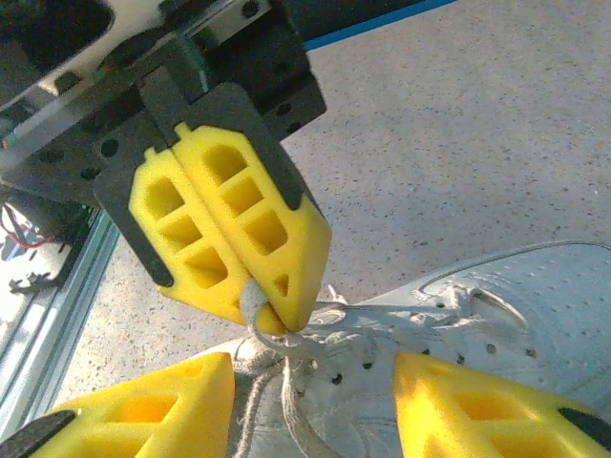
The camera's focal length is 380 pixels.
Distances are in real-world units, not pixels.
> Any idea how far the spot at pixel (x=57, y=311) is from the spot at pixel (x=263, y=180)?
Approximately 34.9 centimeters.
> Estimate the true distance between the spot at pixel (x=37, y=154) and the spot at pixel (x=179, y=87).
Approximately 4.7 centimeters.
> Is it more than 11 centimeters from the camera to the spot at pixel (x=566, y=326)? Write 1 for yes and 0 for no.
1
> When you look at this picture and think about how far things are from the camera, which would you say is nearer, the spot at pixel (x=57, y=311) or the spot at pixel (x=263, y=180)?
The spot at pixel (x=263, y=180).
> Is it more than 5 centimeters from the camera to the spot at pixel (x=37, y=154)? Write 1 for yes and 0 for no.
1
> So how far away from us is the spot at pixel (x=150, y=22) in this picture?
Approximately 10.3 centimeters.
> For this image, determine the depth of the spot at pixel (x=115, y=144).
Approximately 11.1 centimeters.
